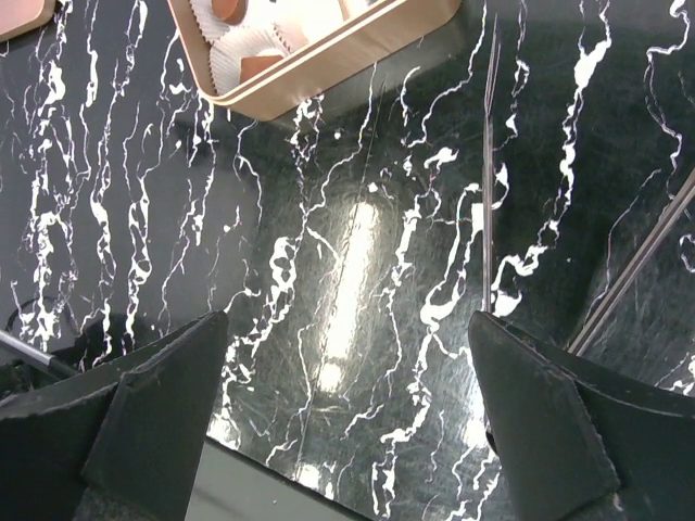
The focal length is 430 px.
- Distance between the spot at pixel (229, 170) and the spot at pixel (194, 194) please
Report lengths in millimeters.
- 43 millimeters
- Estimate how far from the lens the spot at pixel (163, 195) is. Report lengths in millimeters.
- It's 390 millimeters away.
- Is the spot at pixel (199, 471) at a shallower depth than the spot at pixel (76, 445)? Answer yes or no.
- no
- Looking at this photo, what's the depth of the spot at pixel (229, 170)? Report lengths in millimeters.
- 360 millimeters from the camera.
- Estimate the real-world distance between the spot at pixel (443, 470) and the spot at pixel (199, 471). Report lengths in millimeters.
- It comes to 236 millimeters.
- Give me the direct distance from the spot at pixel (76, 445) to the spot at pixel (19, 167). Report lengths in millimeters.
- About 530 millimeters, straight-line.
